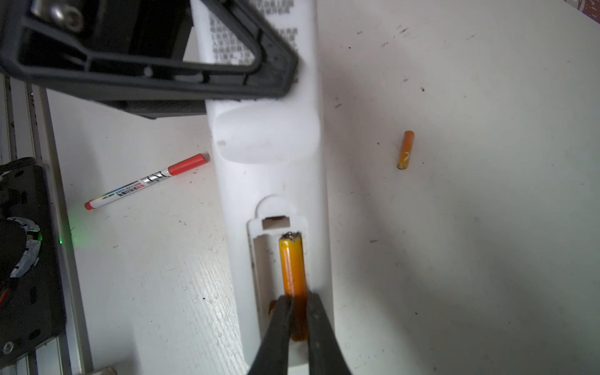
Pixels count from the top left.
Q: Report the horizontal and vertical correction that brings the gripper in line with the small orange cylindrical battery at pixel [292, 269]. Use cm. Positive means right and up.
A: (-0.2, 1.6)
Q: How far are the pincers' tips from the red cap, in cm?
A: 21.1
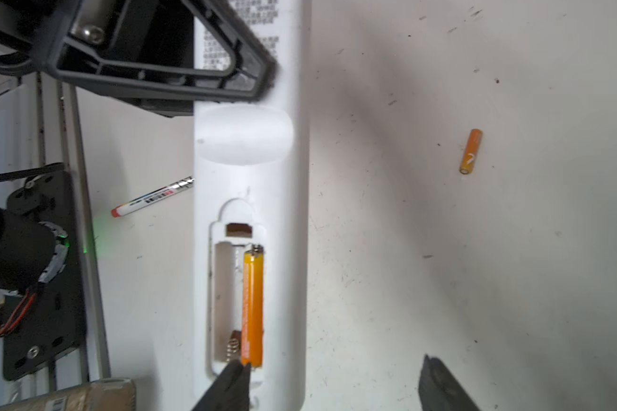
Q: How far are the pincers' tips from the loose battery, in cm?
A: 25.1
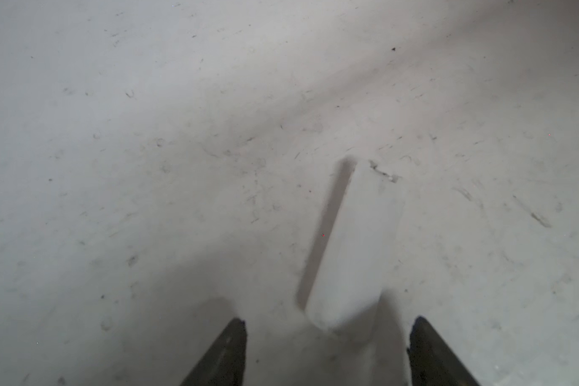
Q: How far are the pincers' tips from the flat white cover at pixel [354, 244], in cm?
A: 3.3
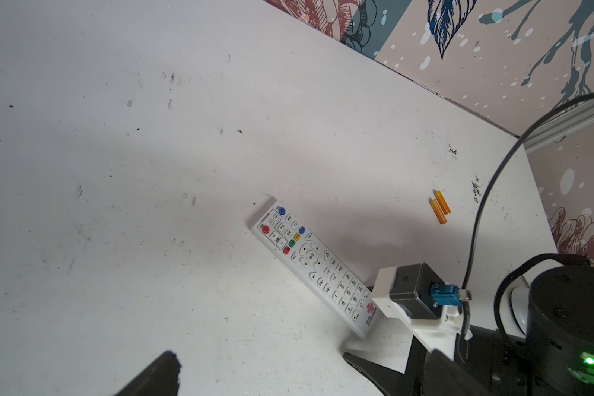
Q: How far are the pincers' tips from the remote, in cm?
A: 20.0
